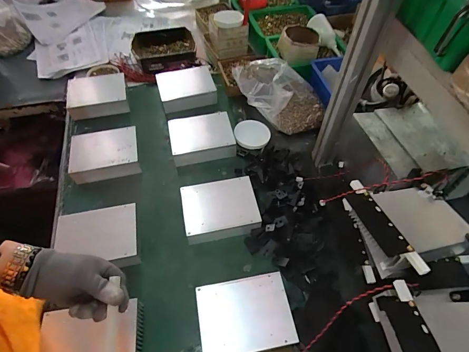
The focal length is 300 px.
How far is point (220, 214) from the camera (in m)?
0.653
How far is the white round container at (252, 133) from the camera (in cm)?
82.9
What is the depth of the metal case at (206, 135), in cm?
81.8
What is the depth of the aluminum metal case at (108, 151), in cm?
78.1
